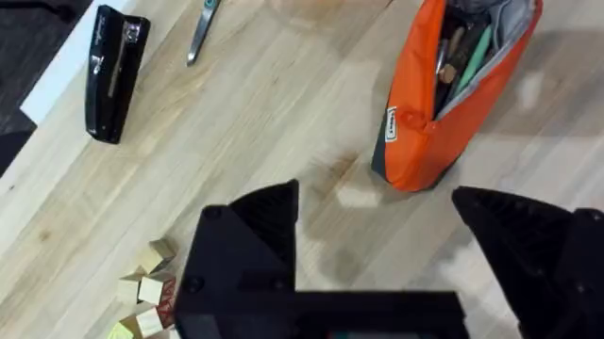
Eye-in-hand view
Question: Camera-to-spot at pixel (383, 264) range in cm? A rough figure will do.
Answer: 40

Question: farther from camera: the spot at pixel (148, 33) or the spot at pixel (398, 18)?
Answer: spot at pixel (148, 33)

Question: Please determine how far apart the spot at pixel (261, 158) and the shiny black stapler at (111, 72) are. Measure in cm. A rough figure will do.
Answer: 24

